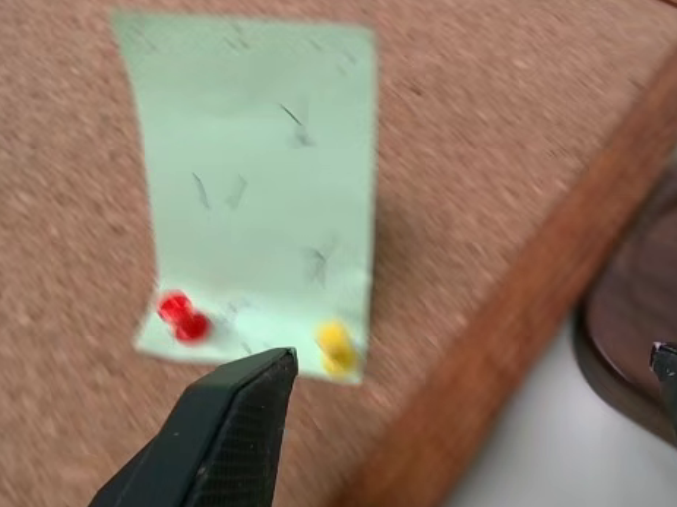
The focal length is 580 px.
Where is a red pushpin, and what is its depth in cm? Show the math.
Location: (189, 326)
Edges: (162, 297), (200, 337)
Size in the image = √((200 - 162)² + (337 - 297)²) = 55 px
Real size ≈ 1.2 cm
Depth = focal length × real size / size in the image = 580 × 1.2 / 55 = 12.7 cm
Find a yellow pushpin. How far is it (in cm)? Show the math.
Location: (339, 355)
Edges: (327, 322), (344, 374)
Size in the image = √((344 - 327)² + (374 - 322)²) = 55 px
Real size ≈ 1.2 cm
Depth = focal length × real size / size in the image = 580 × 1.2 / 55 = 12.7 cm
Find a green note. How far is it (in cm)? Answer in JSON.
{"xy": [258, 108], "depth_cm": 11.5}
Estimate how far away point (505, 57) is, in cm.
18.2
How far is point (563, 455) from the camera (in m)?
0.14
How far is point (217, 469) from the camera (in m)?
0.07
